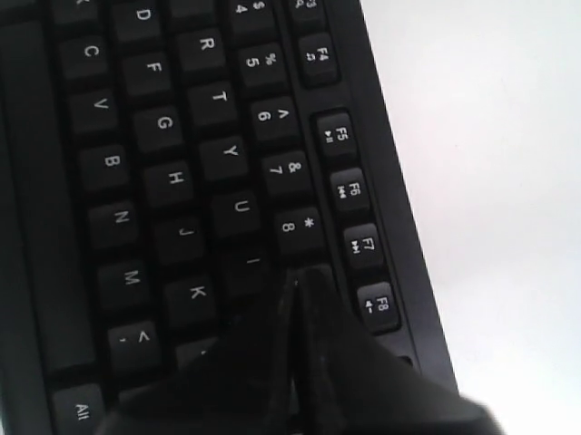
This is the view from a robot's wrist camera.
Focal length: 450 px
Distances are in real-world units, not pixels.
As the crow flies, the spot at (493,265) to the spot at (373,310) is 5.7 cm.
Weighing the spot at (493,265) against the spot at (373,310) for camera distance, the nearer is the spot at (373,310).
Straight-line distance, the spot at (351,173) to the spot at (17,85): 11.2 cm.
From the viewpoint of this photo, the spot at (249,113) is 14.8 cm away.
